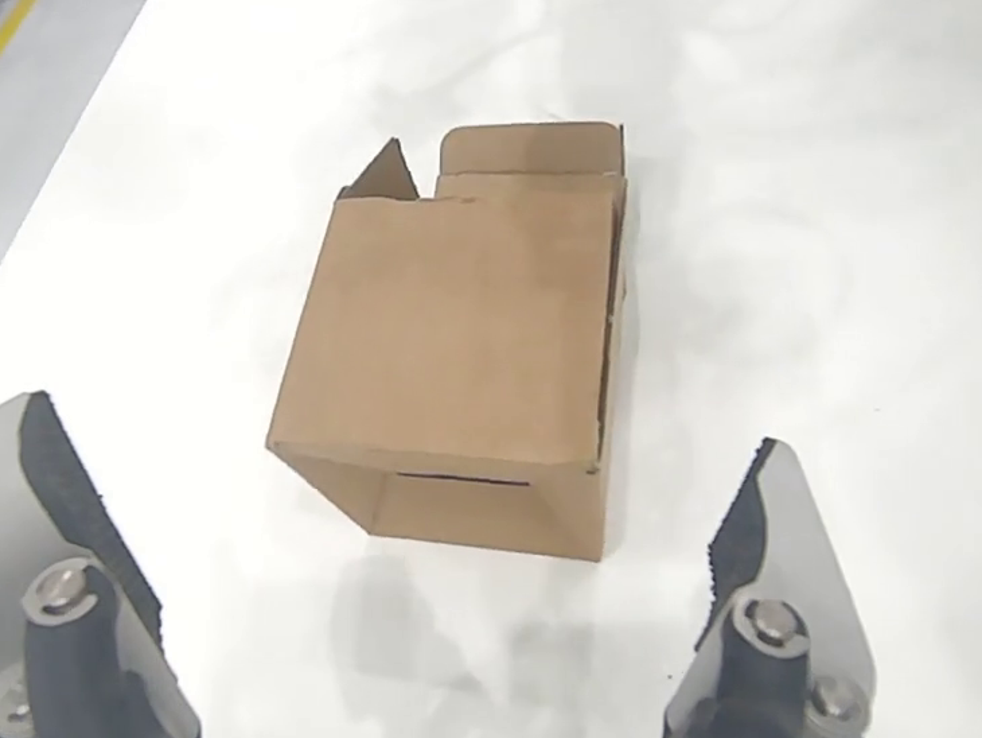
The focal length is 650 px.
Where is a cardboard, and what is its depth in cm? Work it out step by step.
Position in the image: (452, 357)
Edges: (300, 319), (616, 343)
Span in the image = sqrt((616 - 300)^2 + (343 - 319)^2) = 317 px
Actual span: about 8.2 cm
Distance from the camera = focal length * actual span / span in the image = 650 * 8.2 / 317 = 16.8 cm
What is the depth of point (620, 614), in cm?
19.7
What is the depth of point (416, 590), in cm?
21.5
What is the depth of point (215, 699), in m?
0.214
